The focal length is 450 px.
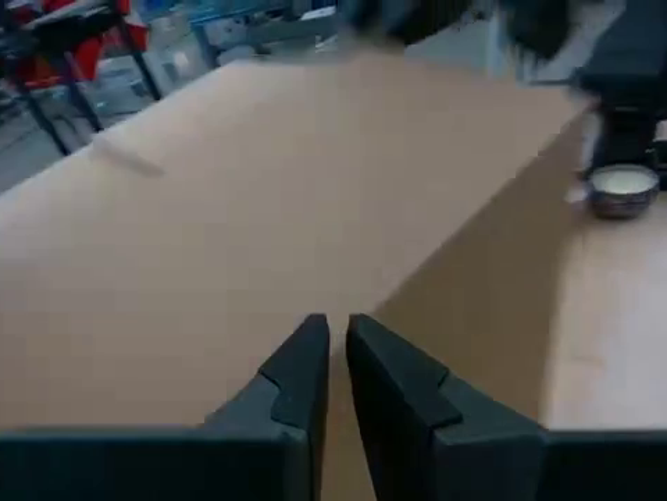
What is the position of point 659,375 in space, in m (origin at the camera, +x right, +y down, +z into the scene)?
(0.255, 0.098, 0.371)

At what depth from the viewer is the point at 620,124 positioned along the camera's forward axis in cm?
51.1

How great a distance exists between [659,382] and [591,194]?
0.729 ft

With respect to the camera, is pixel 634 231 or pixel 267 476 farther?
pixel 634 231

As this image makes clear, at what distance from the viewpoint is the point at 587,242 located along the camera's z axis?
491 mm

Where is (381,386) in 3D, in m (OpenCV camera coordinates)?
(0.008, 0.023, 0.077)

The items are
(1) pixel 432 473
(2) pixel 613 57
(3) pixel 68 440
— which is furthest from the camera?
(2) pixel 613 57

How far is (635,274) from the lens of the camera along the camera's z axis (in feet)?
1.469

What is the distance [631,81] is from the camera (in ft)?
1.497

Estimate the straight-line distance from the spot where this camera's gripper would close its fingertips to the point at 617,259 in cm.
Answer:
45.4

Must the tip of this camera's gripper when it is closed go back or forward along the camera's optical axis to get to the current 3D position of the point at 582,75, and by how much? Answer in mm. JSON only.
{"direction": "forward", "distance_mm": 372}

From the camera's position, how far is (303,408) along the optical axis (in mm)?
62

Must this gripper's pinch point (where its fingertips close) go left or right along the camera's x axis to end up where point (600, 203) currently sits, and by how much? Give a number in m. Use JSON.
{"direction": "right", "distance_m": 0.285}

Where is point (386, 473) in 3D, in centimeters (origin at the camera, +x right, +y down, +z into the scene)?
(0.9, 3.8, 7.6)

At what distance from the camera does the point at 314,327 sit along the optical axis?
96 millimetres

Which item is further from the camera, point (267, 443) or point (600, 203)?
point (600, 203)

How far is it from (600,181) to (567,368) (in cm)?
23.0

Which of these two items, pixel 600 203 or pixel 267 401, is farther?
pixel 600 203

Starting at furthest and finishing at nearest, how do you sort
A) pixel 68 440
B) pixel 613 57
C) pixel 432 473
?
pixel 613 57, pixel 432 473, pixel 68 440

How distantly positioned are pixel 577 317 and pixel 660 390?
0.083 meters

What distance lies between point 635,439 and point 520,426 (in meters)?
0.025

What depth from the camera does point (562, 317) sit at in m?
0.428

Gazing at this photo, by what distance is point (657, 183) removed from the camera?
1.640 feet

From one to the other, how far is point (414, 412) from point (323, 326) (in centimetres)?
3.6

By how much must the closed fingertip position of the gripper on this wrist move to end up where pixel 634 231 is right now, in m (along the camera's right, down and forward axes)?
(0.309, -0.039, 0.379)

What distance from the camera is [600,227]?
1.657 feet
